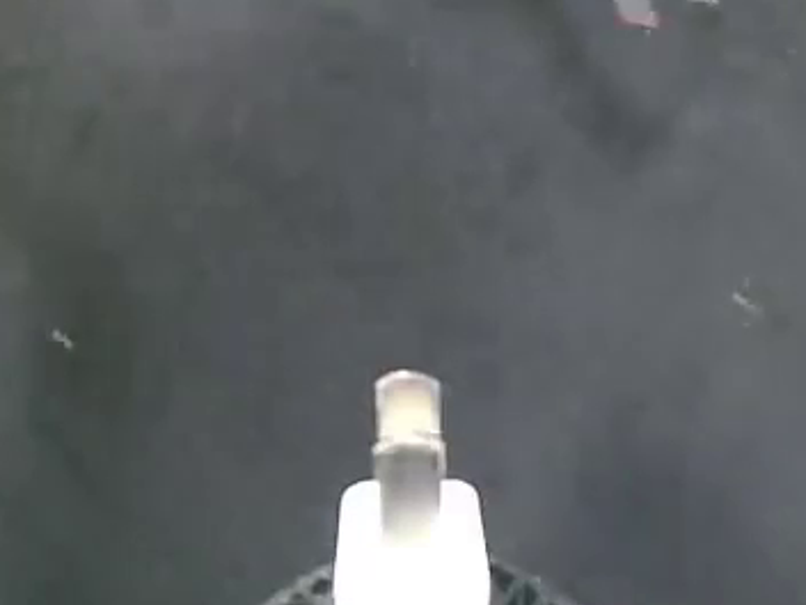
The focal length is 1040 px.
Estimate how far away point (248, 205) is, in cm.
16.1
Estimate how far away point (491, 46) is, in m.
0.16
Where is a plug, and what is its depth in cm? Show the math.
Position in the image: (408, 535)
Edges: (335, 600), (488, 600)
Size in the image = 488 - 335 = 153 px
Physical size: about 1.8 cm
Depth = focal length * physical size / size in the image = 1040 * 1.8 / 153 = 12.2 cm
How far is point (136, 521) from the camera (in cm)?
16.2
